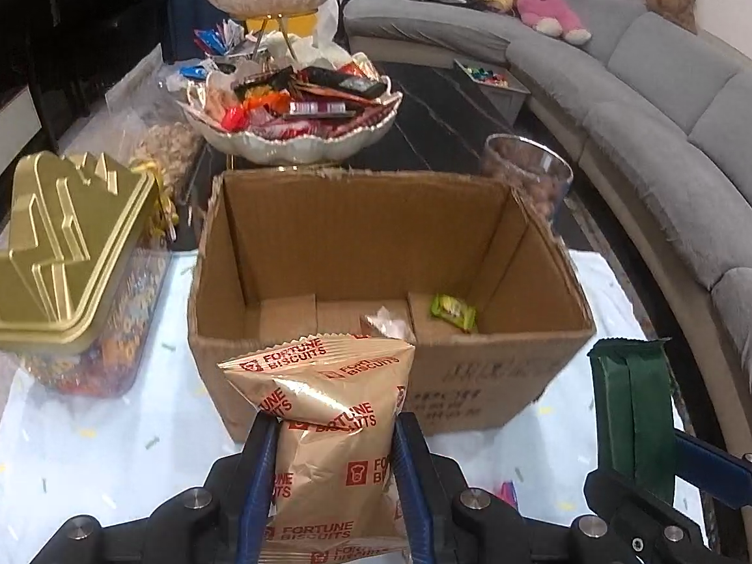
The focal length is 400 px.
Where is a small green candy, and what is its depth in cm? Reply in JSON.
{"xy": [452, 310], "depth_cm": 36.7}
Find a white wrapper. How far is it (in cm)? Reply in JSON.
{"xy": [389, 322], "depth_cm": 33.3}
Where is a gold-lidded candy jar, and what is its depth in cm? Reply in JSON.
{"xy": [73, 271], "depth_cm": 25.3}
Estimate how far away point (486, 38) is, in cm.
138.6
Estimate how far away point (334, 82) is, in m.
0.475
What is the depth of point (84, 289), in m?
0.262
